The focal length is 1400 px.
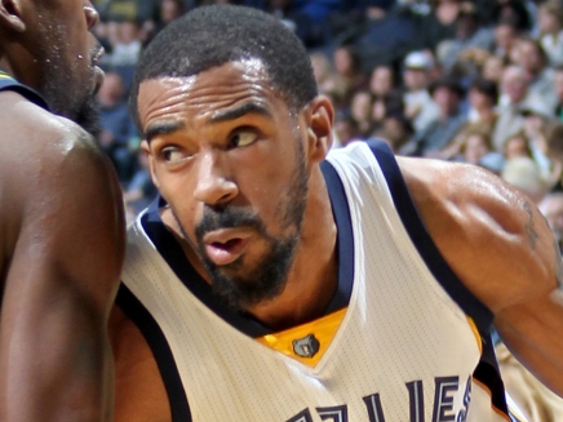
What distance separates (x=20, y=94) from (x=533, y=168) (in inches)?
277

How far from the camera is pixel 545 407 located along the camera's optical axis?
476 cm

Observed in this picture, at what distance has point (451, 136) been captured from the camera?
11158mm

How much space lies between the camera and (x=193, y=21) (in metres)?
2.43

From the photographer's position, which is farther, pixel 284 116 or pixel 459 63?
pixel 459 63

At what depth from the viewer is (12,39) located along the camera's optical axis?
224 centimetres

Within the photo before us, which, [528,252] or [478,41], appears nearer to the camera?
[528,252]

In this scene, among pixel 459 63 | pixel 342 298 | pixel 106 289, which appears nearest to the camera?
pixel 106 289

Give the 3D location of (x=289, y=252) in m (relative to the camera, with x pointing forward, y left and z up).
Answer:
(2.33, -0.01, -0.07)

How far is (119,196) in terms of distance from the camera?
80.4 inches

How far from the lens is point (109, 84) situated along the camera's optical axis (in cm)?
1326

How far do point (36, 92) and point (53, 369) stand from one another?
0.52m

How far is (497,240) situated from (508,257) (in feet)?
0.12

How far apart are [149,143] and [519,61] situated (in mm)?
9259

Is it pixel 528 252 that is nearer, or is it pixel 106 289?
pixel 106 289

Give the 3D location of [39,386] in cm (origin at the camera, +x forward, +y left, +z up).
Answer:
(186, 32, -23)

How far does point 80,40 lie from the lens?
2.32 m

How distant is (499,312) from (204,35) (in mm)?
732

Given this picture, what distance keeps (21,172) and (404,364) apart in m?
0.79

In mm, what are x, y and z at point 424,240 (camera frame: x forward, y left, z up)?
(2413, -247, -51)

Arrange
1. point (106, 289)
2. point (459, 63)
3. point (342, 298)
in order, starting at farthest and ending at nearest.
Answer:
point (459, 63) → point (342, 298) → point (106, 289)

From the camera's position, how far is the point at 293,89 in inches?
94.3

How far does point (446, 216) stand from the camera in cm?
244
